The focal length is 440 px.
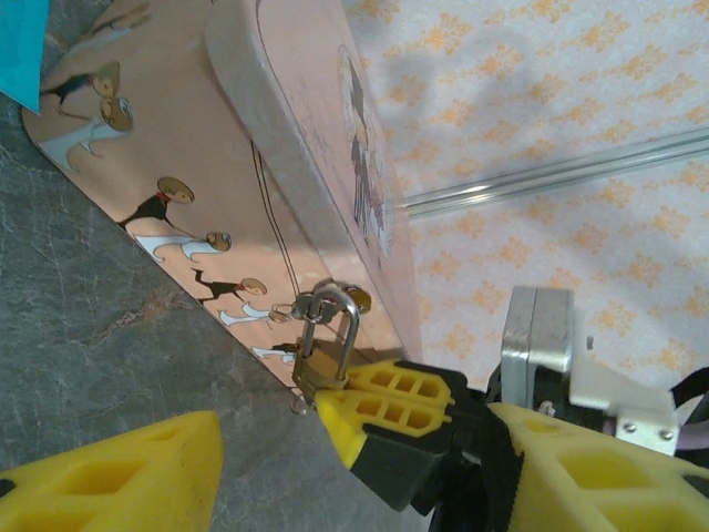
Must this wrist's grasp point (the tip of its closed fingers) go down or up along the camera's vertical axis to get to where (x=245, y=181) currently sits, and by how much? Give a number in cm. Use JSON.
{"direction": "up", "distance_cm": 6.4}

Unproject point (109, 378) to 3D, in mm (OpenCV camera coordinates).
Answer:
(-85, 39, 152)

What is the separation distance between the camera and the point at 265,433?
248 millimetres

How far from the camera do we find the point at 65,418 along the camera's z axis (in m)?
0.134

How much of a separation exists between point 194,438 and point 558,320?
13.2cm

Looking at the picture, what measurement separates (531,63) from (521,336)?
1.764ft

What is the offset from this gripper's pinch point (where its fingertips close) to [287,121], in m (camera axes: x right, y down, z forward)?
(-0.020, -0.078, 0.037)

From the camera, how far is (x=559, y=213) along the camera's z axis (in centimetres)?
77.3

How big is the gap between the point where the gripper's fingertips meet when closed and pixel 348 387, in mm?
131

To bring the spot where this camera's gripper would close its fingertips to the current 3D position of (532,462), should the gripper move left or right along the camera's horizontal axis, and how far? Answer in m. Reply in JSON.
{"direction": "right", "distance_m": 0.028}

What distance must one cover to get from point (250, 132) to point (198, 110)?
0.017 metres

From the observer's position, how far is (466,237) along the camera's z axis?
812 millimetres

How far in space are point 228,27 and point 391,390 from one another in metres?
0.168

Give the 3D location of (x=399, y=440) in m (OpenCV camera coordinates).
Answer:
(0.022, 0.075, 0.189)

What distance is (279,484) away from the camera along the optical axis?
0.253 metres

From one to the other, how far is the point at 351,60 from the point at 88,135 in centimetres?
17.3

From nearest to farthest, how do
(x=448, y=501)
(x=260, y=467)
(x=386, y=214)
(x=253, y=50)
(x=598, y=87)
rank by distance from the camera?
(x=253, y=50)
(x=448, y=501)
(x=260, y=467)
(x=386, y=214)
(x=598, y=87)

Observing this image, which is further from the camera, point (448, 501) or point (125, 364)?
point (448, 501)

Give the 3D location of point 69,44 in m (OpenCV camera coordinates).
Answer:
(-0.106, -0.084, 0.163)

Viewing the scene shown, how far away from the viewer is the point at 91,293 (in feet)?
0.498

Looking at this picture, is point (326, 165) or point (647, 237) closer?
point (326, 165)

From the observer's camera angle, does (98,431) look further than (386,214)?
No

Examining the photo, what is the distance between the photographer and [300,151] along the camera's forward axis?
0.453 feet

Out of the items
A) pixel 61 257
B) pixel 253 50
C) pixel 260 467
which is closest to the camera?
pixel 253 50

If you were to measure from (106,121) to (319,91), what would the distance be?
77 millimetres

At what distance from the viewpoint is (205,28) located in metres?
0.122

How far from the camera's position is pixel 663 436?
0.135 meters
